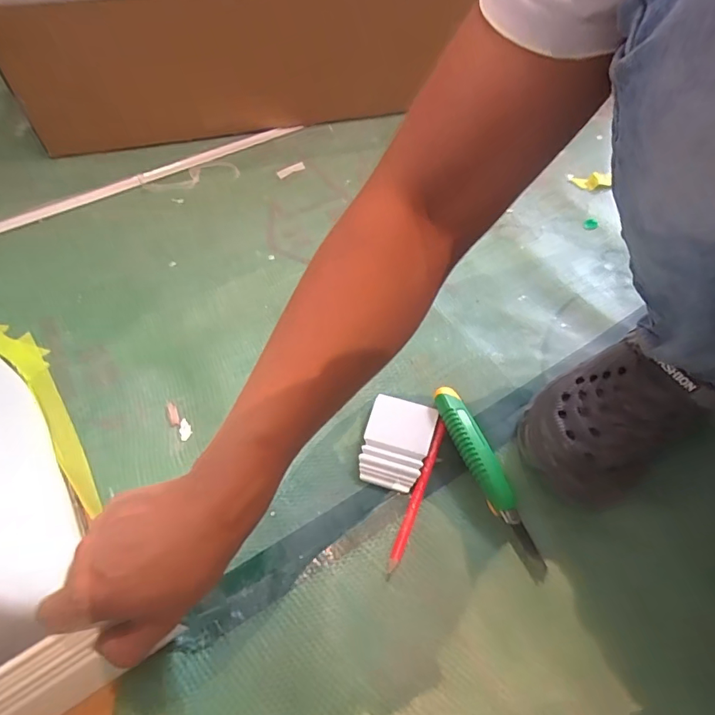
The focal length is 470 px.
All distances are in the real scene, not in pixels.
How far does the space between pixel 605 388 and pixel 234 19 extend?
0.80 metres

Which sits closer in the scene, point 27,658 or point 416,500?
point 27,658

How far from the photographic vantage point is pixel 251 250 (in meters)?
0.67

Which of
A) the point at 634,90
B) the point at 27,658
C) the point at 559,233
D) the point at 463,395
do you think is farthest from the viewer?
the point at 559,233

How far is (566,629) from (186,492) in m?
0.34

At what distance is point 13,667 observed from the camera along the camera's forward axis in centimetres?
28.5

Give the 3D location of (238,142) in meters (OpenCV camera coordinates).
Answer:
(-0.216, -0.392, 0.855)

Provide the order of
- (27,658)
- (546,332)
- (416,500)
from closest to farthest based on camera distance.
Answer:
(27,658), (416,500), (546,332)

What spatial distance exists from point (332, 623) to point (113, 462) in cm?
26.1

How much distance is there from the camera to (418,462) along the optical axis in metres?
0.48

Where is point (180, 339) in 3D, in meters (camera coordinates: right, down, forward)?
(-0.215, -0.022, 0.571)

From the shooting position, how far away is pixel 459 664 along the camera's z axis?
15.19 inches

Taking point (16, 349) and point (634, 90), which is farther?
point (16, 349)

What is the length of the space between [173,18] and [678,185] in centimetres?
82.8

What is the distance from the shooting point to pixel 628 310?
2.033 ft

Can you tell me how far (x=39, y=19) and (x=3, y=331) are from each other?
1.475 ft

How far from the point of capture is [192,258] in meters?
0.67

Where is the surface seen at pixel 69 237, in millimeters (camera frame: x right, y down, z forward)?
(-410, -170, 669)

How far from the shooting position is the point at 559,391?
1.582ft

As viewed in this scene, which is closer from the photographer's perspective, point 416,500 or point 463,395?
point 416,500

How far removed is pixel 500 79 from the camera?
24.2 cm

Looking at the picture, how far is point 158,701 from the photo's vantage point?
0.35 meters

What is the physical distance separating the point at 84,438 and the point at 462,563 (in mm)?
392
